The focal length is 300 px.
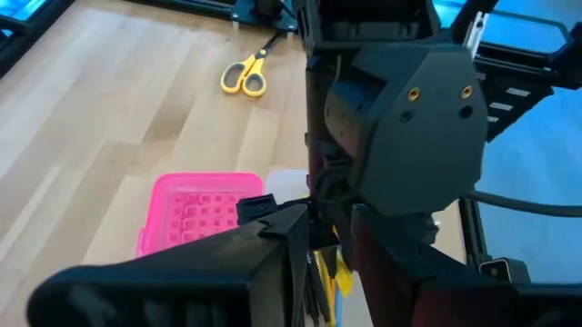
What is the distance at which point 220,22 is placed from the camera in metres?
0.576

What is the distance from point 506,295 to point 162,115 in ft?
1.575

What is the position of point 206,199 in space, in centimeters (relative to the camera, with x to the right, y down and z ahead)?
(-11.3, 4.3, 38.4)

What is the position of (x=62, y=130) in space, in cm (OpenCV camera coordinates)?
(-33.0, -5.2, 41.5)

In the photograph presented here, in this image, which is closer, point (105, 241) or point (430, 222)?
point (430, 222)

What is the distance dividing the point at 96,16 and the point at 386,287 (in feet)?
2.247

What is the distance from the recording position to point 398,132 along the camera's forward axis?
0.404 ft

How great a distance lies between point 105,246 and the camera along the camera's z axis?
34.4 centimetres

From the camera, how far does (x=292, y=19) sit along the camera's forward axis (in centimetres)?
56.9

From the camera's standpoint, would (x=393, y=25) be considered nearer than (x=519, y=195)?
Yes

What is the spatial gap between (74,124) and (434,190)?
0.483 metres

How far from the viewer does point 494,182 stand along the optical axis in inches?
58.74

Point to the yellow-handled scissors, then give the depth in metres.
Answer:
[244,74], 0.501 metres

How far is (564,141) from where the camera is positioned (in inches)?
67.34

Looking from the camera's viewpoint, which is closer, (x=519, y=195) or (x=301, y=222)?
(x=301, y=222)

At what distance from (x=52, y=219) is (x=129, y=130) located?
149 mm

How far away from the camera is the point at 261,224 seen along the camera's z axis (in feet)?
0.270

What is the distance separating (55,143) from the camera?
403mm
